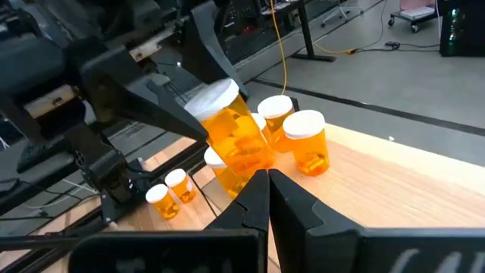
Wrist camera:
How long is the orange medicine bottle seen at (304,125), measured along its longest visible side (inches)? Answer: 2.9 in.
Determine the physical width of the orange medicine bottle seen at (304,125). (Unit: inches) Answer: 1.5 in.
